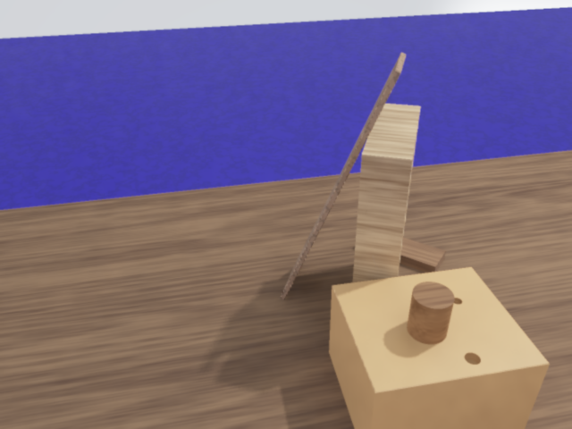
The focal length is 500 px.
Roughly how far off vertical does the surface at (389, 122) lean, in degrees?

~90°

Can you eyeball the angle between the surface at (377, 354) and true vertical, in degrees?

~90°

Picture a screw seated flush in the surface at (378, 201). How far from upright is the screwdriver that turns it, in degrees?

~90°

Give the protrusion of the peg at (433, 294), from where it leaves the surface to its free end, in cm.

~3 centimetres

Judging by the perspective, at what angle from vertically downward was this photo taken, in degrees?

~58°

